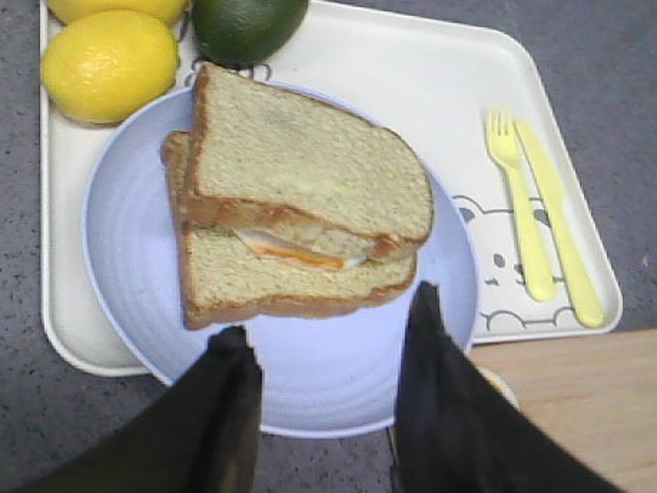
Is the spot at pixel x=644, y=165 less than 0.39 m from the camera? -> No.
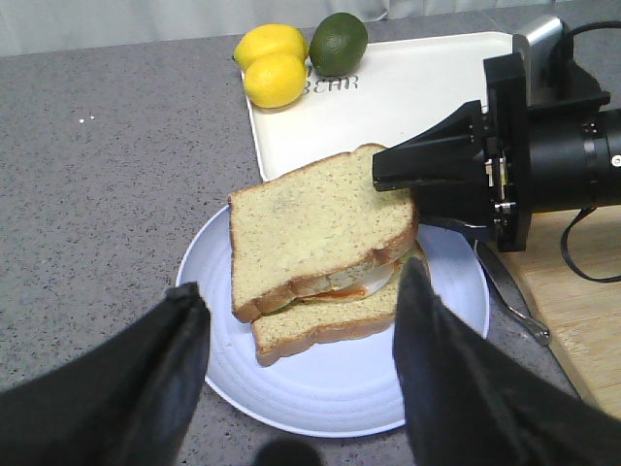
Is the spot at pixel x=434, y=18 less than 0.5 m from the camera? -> No.
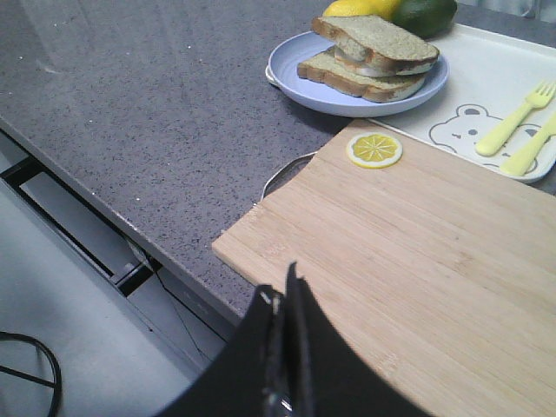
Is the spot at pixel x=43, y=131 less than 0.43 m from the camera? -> No.
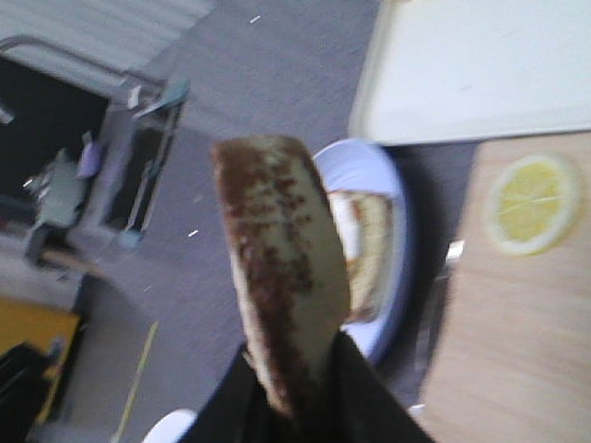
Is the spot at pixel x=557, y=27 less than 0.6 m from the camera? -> Yes.
